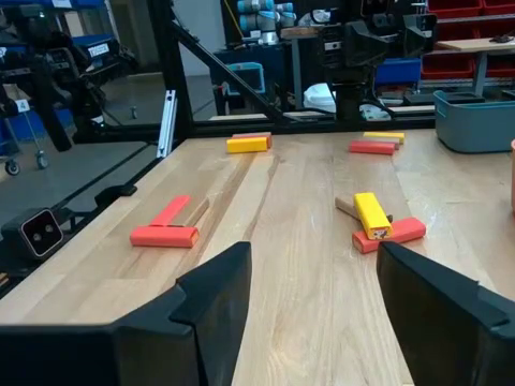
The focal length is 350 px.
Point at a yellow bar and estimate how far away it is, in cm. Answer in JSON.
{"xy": [238, 145], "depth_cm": 64.6}
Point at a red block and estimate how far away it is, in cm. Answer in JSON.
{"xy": [361, 146], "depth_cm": 59.9}
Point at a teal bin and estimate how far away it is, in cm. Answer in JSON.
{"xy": [477, 127], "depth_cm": 53.1}
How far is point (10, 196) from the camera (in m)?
2.607
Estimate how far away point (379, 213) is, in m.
0.366
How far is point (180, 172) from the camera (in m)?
0.593
